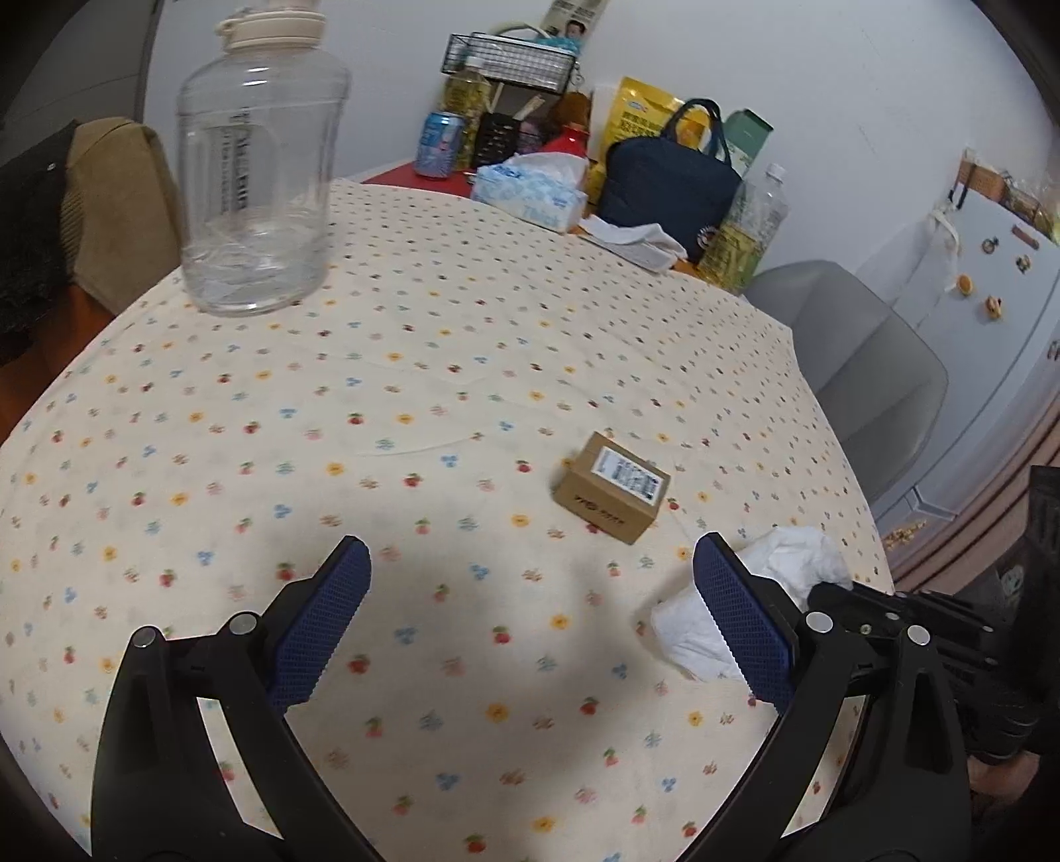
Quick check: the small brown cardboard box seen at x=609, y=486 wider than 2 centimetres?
yes
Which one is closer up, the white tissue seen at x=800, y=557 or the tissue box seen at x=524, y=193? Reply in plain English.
Comparing the white tissue seen at x=800, y=557 and the tissue box seen at x=524, y=193, the smaller distance from the camera belongs to the white tissue.
